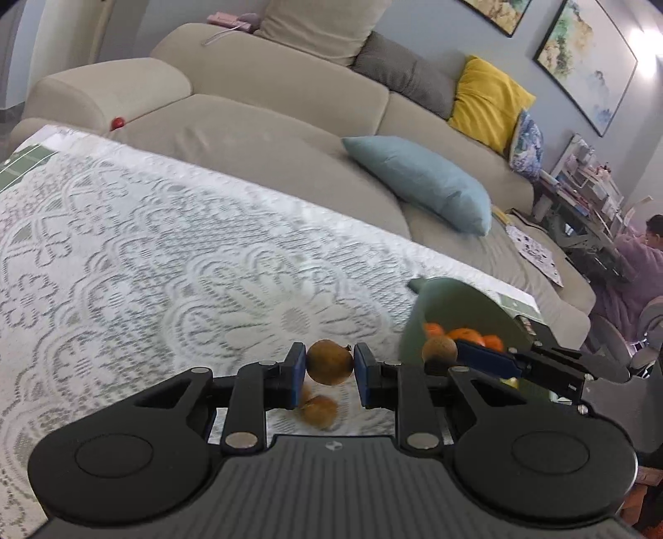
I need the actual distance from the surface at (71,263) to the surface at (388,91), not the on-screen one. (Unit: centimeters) 126.7 cm.
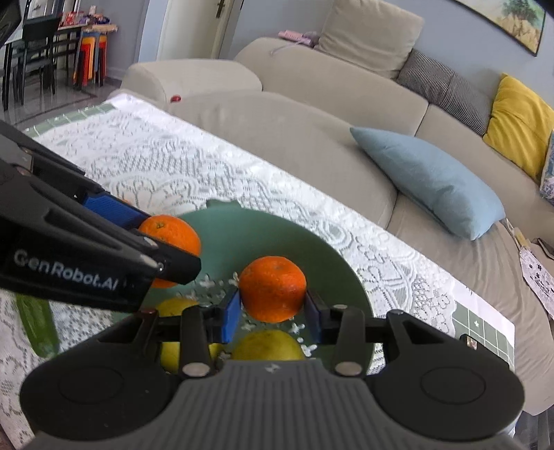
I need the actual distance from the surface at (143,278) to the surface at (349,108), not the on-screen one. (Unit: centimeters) 115.8 cm.
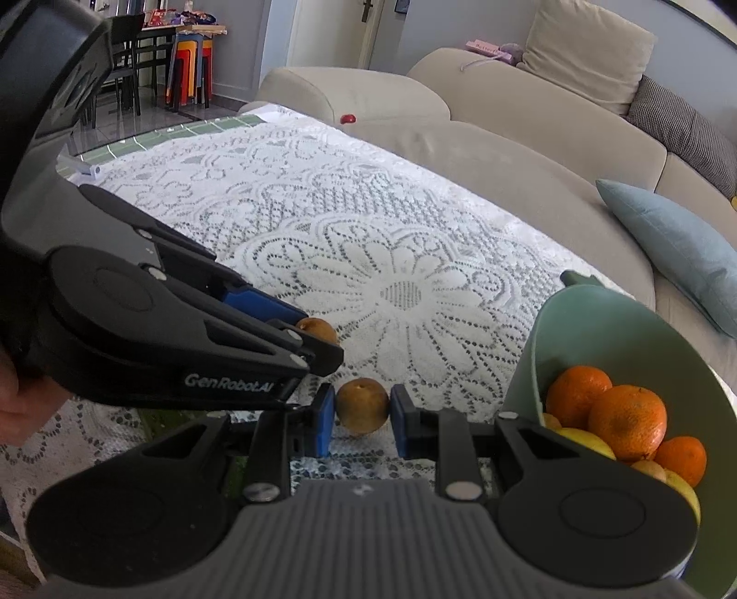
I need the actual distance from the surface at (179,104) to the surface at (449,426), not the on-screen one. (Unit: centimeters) 284.3 cm.
